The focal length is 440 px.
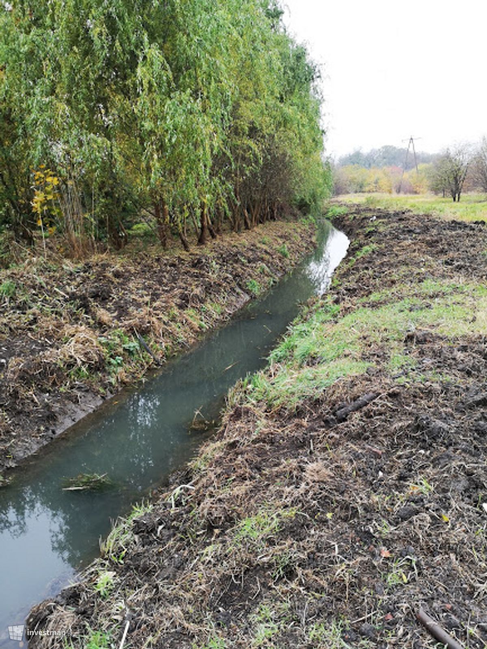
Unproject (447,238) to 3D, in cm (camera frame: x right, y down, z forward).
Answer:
(641, -271, 1383)

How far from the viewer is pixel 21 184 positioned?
11352mm

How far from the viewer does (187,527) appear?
11.9 ft

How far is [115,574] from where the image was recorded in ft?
11.0

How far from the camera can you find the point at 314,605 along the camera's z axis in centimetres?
258

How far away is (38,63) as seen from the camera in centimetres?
988

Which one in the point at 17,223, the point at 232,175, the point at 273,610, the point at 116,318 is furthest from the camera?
the point at 232,175

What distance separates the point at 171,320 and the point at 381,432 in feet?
19.7

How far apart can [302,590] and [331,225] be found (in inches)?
1317

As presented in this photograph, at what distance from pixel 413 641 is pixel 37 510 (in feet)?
12.9

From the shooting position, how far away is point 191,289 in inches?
412

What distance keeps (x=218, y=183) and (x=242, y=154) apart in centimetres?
461

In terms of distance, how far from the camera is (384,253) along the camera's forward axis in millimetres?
13461

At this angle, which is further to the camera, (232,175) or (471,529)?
(232,175)

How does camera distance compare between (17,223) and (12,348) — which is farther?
(17,223)

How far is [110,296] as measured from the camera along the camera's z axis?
351 inches

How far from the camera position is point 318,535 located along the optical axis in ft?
10.0

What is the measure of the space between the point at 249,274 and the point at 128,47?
6.65 metres

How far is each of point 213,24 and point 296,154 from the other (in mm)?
9194

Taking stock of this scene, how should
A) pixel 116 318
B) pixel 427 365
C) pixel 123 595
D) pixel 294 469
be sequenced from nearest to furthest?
pixel 123 595 → pixel 294 469 → pixel 427 365 → pixel 116 318

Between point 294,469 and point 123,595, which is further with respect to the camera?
point 294,469

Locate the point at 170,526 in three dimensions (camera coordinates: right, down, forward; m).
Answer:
(-0.62, 1.73, 3.75)

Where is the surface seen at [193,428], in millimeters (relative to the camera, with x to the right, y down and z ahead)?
(-685, 1431, 6047)
